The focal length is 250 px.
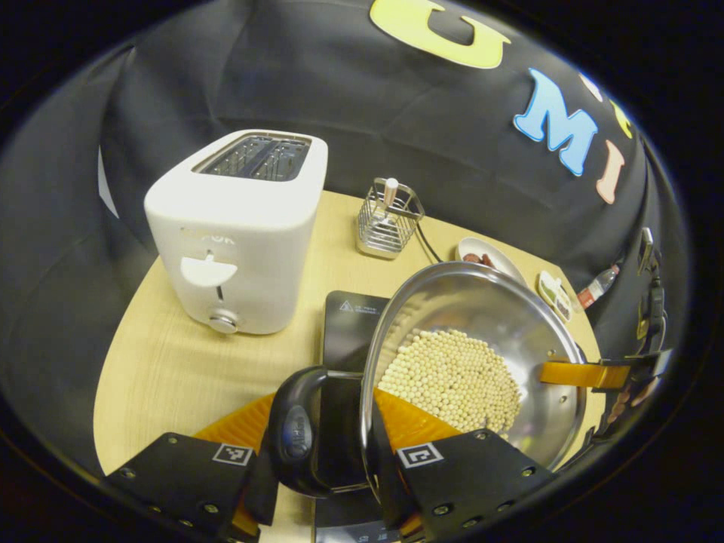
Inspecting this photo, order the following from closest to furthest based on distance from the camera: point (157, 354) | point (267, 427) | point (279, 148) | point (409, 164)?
point (267, 427) → point (157, 354) → point (279, 148) → point (409, 164)

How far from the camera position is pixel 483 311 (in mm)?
231

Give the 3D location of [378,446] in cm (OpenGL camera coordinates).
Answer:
(1.0, -7.6, -7.0)

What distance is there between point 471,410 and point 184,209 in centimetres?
29.7

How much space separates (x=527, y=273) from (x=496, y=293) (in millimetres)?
468

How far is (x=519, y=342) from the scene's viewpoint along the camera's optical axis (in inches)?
9.22

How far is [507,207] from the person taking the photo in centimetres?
51.9

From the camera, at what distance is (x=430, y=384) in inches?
7.26

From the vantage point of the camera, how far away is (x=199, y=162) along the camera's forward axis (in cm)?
14.5

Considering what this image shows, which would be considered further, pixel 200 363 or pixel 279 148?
pixel 279 148

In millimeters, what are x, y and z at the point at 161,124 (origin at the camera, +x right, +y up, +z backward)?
(-359, 326, -245)

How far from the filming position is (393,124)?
351 millimetres

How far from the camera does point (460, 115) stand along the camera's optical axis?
333mm

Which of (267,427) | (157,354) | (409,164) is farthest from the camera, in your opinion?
(409,164)

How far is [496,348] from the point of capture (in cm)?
23.8

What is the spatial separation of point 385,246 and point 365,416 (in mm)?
295

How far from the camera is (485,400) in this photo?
7.46 inches

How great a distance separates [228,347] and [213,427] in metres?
0.165

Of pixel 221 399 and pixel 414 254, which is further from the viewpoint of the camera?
pixel 414 254

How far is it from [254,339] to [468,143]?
52.4 centimetres

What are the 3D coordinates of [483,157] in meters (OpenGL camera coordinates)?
(0.265, 0.268, -0.410)

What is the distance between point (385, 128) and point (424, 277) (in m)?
0.339

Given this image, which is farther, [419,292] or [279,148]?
[279,148]
